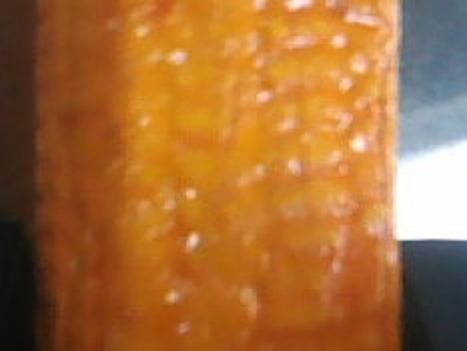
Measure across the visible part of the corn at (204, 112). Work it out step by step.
Actual span ≈ 3.8 cm
Edge pixels: (39, 112), (395, 112)
Span in the image = 395 − 39 = 356 px
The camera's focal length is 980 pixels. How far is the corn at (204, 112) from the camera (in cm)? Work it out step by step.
Distance = focal length × actual span / span in the image = 980 × 3.8 / 356 = 10.5 cm
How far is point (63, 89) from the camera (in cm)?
10.1
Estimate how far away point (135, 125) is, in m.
0.10
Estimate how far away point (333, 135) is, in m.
0.10
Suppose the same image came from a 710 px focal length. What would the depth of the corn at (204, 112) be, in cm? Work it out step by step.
Distance = focal length × actual span / span in the image = 710 × 3.8 / 356 = 7.6 cm
